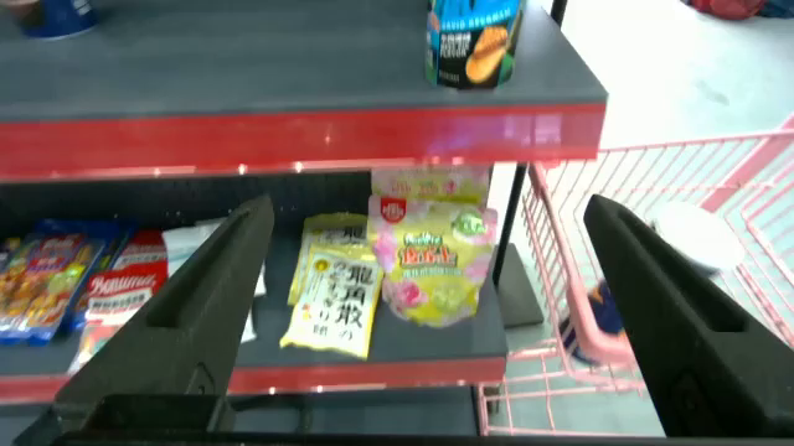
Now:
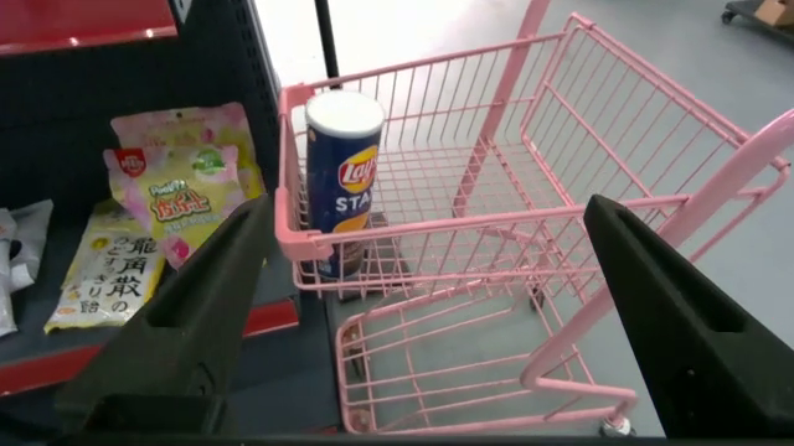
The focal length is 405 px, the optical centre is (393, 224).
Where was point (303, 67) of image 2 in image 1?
hidden
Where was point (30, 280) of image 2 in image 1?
[263, 290]
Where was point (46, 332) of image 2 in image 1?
[282, 345]
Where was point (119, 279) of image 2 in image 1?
[343, 306]
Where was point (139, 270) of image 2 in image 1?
[360, 300]
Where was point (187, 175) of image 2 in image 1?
[444, 231]
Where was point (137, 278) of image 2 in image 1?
[358, 308]
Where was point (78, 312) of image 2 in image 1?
[311, 333]
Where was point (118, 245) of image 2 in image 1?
[338, 271]
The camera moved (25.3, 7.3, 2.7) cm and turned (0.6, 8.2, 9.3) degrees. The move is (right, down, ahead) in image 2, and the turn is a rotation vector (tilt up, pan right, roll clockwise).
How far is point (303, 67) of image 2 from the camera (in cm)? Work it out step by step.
In image 1: hidden, so can't triangulate
Depth ≈ 207.4 cm
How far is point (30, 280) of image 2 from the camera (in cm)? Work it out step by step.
In image 1: (263, 290)
Lens distortion: small
Without the rotation = (263, 290) rotated by (-0.6, -8.2, -9.3) degrees = (209, 324)
Shift in x = 209 − 30 = 179 px
Pixels from centre = 209 − 393 = -184 px
Depth = (focal length × move right − pixels from centre × move ahead) ÷ shift = (405 × 25.3 − (-184) × 2.7) ÷ 179 = (10246.5 − (-496.8)) ÷ 179 = 10743.3 ÷ 179 = 60.0 cm
